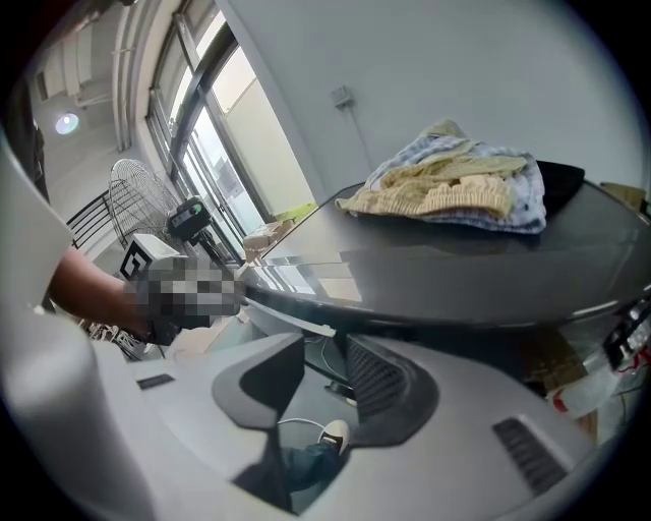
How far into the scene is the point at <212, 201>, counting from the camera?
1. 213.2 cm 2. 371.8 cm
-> 1
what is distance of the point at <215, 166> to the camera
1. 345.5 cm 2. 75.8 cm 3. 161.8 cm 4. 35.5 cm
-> 3
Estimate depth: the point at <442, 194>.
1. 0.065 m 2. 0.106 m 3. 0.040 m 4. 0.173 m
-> 2
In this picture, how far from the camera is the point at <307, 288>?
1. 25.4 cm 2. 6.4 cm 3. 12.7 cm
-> 3
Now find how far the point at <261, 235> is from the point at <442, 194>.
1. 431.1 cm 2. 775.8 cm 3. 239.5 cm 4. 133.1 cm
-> 4
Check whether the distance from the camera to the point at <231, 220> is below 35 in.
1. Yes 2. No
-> 2
